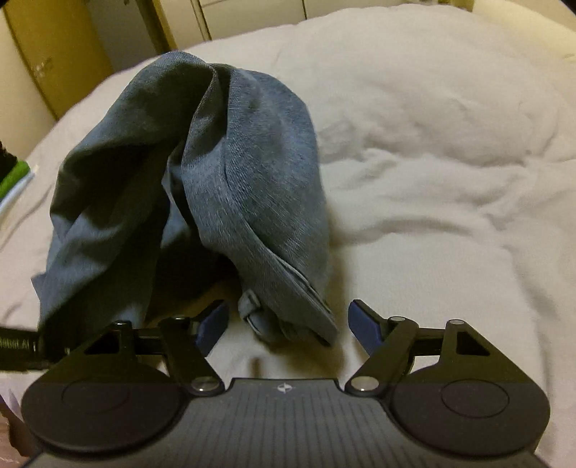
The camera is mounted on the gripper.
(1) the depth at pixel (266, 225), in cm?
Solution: That's 10.6 centimetres.
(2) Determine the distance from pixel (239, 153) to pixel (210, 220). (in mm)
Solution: I get 29 millimetres.
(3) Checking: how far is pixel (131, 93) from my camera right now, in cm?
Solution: 9.2 centimetres.
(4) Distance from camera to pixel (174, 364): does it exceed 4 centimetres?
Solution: Yes
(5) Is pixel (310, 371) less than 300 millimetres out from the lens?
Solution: Yes
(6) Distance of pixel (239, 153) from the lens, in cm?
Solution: Depth: 10.1 centimetres.
